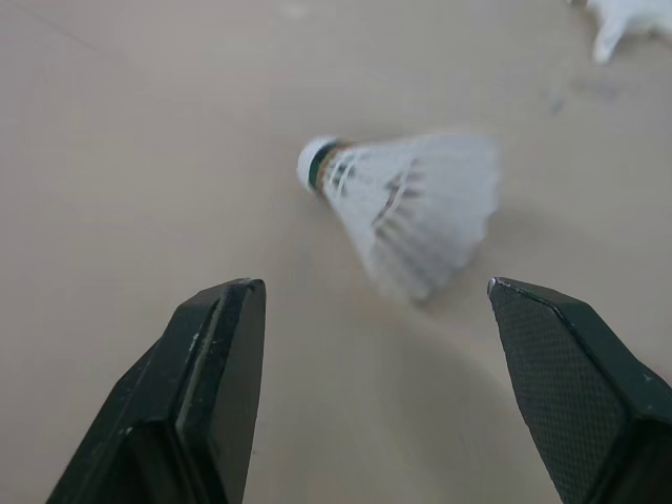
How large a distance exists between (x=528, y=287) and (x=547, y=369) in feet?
0.071

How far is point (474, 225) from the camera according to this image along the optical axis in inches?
5.78

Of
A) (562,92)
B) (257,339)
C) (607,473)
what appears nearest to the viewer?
(607,473)

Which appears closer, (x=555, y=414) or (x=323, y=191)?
(x=555, y=414)

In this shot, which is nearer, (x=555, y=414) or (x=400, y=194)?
(x=555, y=414)

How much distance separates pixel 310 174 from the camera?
0.547 feet

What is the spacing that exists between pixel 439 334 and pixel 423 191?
49 mm

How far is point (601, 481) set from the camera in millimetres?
61

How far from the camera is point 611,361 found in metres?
0.063

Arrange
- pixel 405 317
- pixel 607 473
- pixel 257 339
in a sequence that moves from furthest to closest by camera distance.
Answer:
pixel 405 317 → pixel 257 339 → pixel 607 473

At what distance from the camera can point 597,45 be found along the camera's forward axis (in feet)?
0.786

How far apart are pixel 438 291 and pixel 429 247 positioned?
16mm

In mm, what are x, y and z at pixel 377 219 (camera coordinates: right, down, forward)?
(13, -12, 142)

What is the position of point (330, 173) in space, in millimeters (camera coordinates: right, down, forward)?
(-3, -31, 161)

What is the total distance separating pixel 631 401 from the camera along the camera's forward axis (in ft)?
0.188

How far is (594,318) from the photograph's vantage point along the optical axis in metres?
0.072

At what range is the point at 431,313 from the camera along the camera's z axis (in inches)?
5.47

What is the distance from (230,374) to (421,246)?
92mm

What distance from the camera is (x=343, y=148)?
16.8cm

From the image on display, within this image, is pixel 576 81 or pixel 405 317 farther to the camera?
pixel 576 81

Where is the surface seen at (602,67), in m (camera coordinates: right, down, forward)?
(0.149, -0.105, 0.228)
